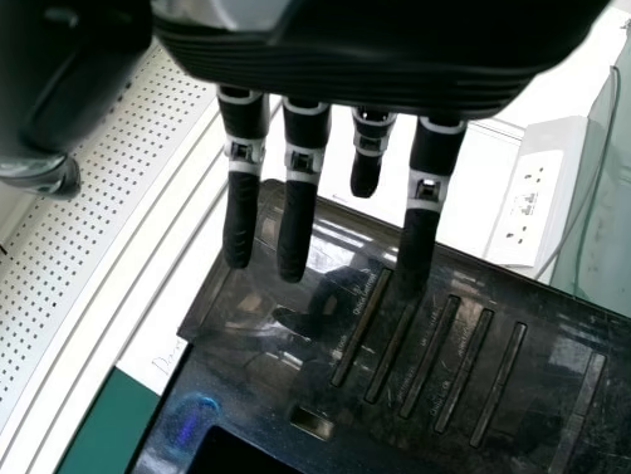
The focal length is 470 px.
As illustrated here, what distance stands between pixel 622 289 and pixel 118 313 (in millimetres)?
705

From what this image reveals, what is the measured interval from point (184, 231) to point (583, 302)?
67.8cm

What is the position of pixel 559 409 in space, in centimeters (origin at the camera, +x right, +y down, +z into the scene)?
(11.4, 8.3, 19.4)

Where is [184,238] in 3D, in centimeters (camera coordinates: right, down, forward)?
(-22.3, 0.3, 78.1)

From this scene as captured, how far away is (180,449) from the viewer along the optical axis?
0.807 feet

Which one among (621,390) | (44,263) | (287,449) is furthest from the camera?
(44,263)

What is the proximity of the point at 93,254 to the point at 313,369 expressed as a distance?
0.672 m

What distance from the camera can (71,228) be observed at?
0.794m

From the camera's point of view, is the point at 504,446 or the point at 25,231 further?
the point at 25,231

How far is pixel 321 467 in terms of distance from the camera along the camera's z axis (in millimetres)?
233

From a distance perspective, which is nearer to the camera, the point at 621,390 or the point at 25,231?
the point at 621,390

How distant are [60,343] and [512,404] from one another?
28.50 inches

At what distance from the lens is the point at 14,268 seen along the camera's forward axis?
76.0cm

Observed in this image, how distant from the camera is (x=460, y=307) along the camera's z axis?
0.220 metres

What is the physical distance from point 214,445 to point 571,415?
190 mm

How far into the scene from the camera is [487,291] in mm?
221

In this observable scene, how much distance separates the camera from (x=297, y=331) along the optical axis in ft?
0.756

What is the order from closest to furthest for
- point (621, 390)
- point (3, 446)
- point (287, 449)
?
point (621, 390) < point (287, 449) < point (3, 446)

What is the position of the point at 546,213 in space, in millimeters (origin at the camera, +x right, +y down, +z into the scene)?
(373, -37, 702)

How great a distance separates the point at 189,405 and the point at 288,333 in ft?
0.261

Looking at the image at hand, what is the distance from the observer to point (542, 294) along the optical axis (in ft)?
0.704

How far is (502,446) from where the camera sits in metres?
0.194

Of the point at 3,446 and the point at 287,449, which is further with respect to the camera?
the point at 3,446
